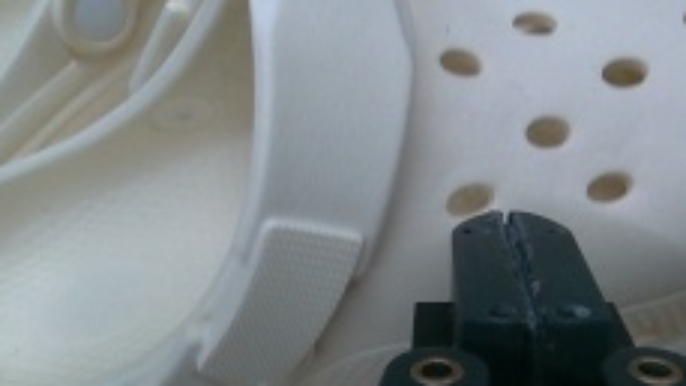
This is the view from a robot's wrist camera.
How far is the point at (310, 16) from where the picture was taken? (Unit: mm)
Estimated at 90 mm.

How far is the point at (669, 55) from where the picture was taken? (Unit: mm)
Estimated at 111 mm.

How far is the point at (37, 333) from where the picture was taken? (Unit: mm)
Estimated at 174 mm.

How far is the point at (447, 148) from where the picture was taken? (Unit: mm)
Estimated at 108 mm.

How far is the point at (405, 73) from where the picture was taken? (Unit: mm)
Estimated at 91 mm.

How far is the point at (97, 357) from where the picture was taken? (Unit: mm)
Estimated at 165 mm.

